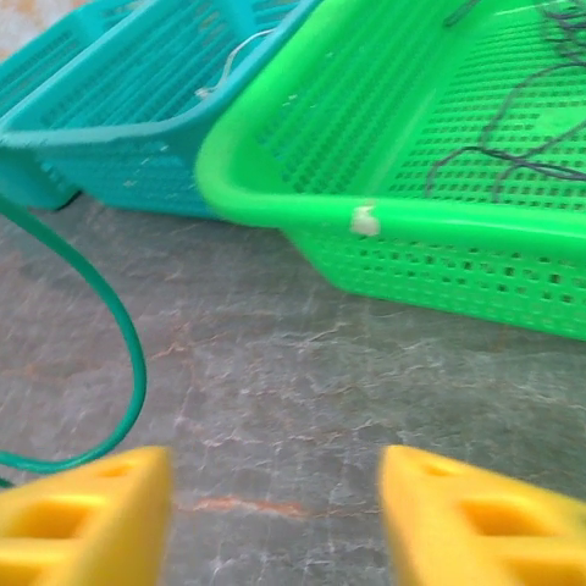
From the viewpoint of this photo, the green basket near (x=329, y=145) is 11.3 in away.
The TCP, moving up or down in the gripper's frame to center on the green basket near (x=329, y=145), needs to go 1.0 in up.
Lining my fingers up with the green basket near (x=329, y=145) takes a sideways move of 1.2 in right.
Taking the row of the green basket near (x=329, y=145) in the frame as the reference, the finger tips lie below it.
